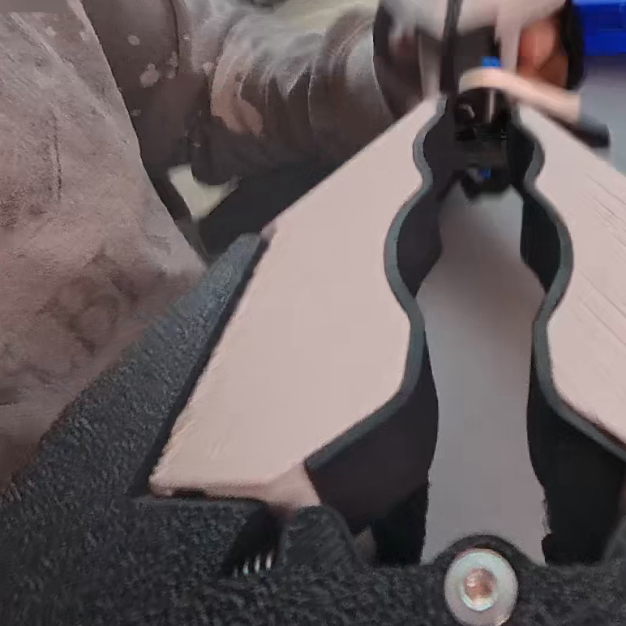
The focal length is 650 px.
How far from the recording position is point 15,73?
0.948 feet

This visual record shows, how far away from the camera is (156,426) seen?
79mm

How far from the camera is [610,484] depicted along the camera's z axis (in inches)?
2.69

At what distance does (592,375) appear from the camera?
7.1 centimetres

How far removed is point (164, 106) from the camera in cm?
43.7

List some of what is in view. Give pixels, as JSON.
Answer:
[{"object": "white panel", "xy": [537, 93]}]

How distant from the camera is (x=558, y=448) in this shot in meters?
0.073

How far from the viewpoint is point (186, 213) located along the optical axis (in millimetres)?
542
